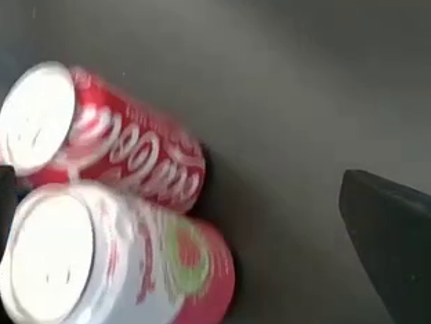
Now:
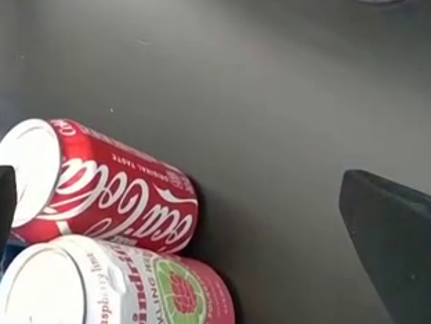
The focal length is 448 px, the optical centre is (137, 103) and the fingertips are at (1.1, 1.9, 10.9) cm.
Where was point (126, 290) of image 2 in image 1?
[134, 242]
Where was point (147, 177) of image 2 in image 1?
[158, 135]
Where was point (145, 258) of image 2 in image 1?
[153, 212]
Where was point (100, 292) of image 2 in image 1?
[108, 240]
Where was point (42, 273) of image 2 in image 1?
[53, 218]
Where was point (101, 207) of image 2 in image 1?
[112, 158]
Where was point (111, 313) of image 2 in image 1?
[118, 261]
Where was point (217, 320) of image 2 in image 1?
[218, 278]
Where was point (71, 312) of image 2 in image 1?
[79, 255]
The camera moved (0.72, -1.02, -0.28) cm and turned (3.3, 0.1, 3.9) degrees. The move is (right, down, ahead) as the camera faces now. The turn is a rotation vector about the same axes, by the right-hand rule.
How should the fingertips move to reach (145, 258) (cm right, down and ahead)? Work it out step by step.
Same point in image 1: (153, 212)
Lens distortion: small
Corrected for the turn = (153, 212) rotated by (-3.3, -0.1, -3.9) degrees = (161, 238)
Parallax in y = 238 - 258 = -20 px
Pixels from centre = 238 - 103 = 135 px
Depth = (focal length · move down - pixels from centre · move ahead) / parallax = (448 · (-1.02) - 135 · (-0.28)) / (-20) = (-456.96 - (-37.8)) / (-20) = -419.16 / (-20) = 21.0 cm
Right of the camera = (x - centre x) · depth / focal length = (145 - 137) · 21.0 / 448 = 0.4 cm
Down from the camera = (y - centre y) · depth / focal length = (258 - 103) · 21.0 / 448 = 7.3 cm
From the fingertips = (right, down, depth) - fingertips = (0.4, 7.3, 21.0) - (1.1, 1.9, 10.9) = (-0.7, 5.4, 10.1) cm
Between the fingers? no
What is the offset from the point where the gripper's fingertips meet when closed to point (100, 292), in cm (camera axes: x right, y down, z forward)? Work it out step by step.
Same point in image 1: (108, 240)
Lens distortion: small
Corrected for the turn = (108, 240) rotated by (-3.3, -0.1, -3.9) degrees = (117, 270)
Parallax in y = 270 - 292 = -22 px
Pixels from centre = 270 - 103 = 167 px
Depth = (focal length · move down - pixels from centre · move ahead) / parallax = (448 · (-1.02) - 167 · (-0.28)) / (-22) = (-456.96 - (-46.76)) / (-22) = -410.2 / (-22) = 18.6 cm
Right of the camera = (x - centre x) · depth / focal length = (100 - 137) · 18.6 / 448 = -1.5 cm
Down from the camera = (y - centre y) · depth / focal length = (292 - 103) · 18.6 / 448 = 7.8 cm
From the fingertips = (right, down, depth) - fingertips = (-1.5, 7.8, 18.6) - (1.1, 1.9, 10.9) = (-2.6, 5.9, 7.7) cm
Between the fingers? no
